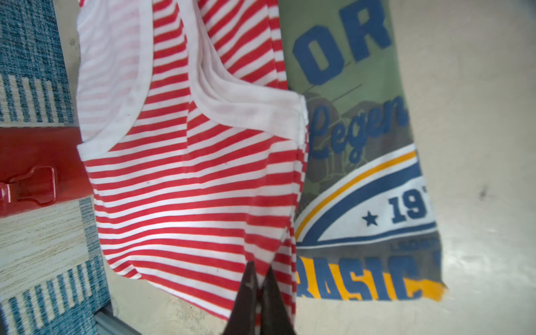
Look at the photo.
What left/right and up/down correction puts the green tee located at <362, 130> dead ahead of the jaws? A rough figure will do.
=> Right: 2in; up: 2in
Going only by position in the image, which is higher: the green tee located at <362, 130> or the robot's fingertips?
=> The green tee located at <362, 130>
